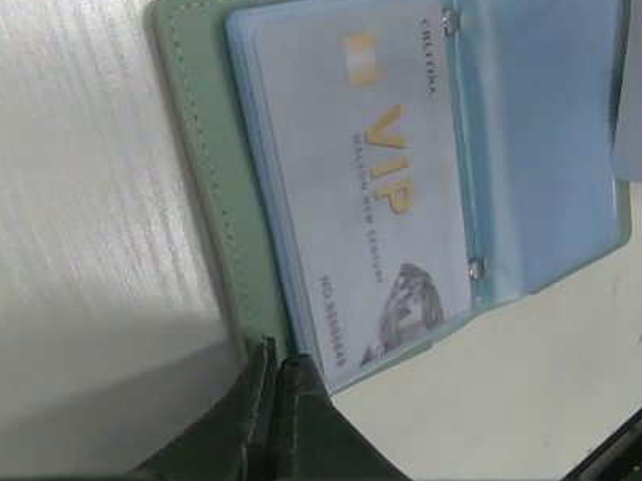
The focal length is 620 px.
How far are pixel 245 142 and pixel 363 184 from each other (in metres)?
0.032

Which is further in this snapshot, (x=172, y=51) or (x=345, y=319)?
(x=345, y=319)

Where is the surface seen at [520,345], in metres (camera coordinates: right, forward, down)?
(0.069, 0.212, 0.036)

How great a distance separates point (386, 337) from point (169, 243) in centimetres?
6.5

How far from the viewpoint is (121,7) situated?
125 mm

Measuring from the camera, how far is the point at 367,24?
0.148 metres

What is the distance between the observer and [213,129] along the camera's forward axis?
135mm

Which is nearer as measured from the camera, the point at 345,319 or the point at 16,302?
the point at 16,302

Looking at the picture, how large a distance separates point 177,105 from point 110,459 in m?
0.079

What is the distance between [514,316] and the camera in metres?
0.209

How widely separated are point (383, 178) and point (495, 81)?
1.79 inches

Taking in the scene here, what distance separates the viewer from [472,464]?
0.683ft

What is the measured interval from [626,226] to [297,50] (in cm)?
15.4

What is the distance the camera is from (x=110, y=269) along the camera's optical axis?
0.129 metres

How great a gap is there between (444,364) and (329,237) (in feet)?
0.222

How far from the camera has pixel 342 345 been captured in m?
0.159

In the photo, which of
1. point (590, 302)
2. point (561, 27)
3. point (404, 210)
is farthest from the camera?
point (590, 302)

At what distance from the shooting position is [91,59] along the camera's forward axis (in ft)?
0.402

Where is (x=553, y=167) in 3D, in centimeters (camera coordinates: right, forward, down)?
(7.2, 19.5, -2.2)

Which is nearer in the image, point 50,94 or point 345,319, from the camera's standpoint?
point 50,94

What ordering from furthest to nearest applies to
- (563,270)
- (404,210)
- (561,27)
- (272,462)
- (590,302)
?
1. (590,302)
2. (563,270)
3. (561,27)
4. (404,210)
5. (272,462)

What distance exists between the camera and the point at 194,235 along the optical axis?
0.139 metres

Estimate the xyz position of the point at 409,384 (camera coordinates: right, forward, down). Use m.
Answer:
(0.027, 0.185, 0.044)
